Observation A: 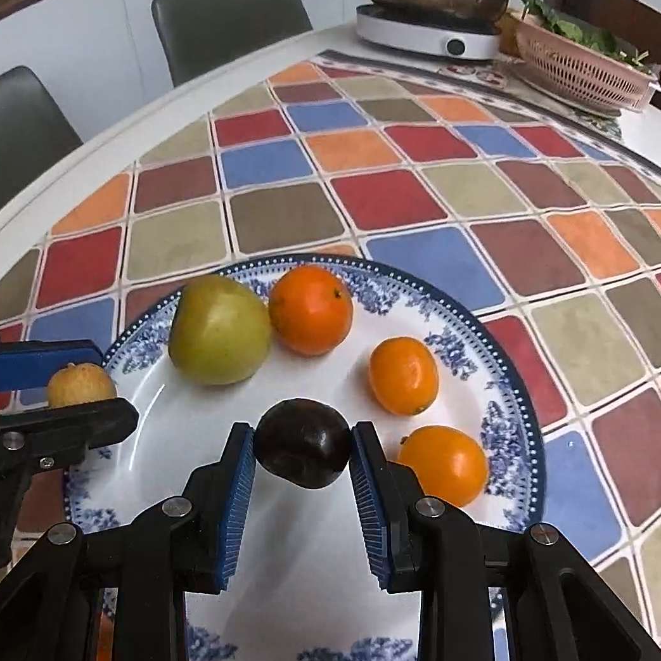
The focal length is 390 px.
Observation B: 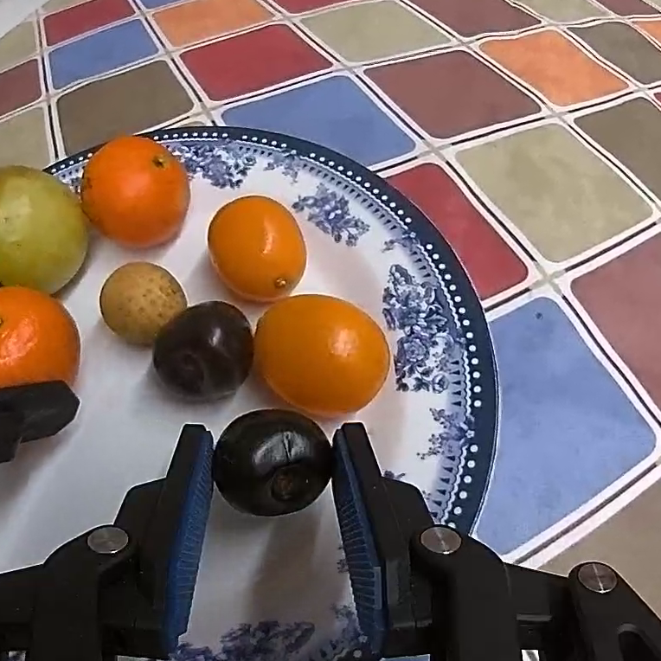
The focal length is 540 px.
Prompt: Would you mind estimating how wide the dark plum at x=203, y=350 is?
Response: 2.8 cm.

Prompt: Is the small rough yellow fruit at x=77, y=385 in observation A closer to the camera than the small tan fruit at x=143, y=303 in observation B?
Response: Yes.

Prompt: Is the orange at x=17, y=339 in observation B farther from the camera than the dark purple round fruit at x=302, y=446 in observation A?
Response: Yes.

